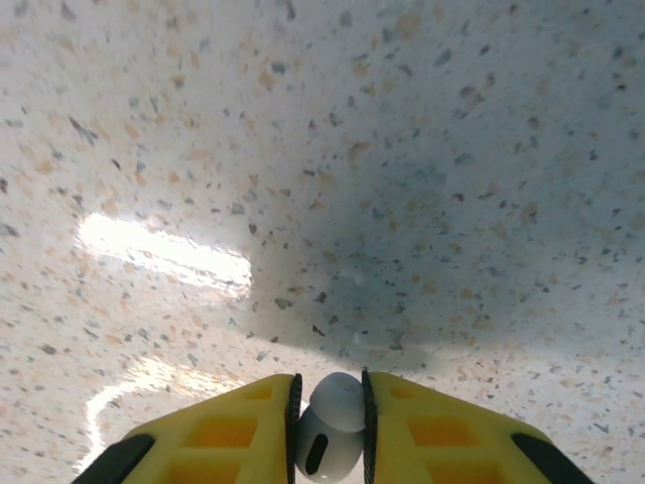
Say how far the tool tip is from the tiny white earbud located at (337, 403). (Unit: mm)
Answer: 10 mm
